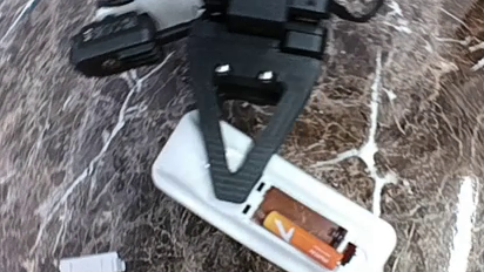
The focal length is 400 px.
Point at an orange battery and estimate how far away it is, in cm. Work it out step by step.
Position in the image: (276, 223)
Edge pixels: (266, 217), (339, 264)
Size in pixels = sqrt((339 - 266)^2 + (264 - 217)^2) = 87 px
Physical size: about 4.4 cm
Distance = focal length * physical size / size in pixels = 400 * 4.4 / 87 = 20.2 cm
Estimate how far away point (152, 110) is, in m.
0.344
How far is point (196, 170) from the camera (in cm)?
20.2
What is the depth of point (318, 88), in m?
0.346
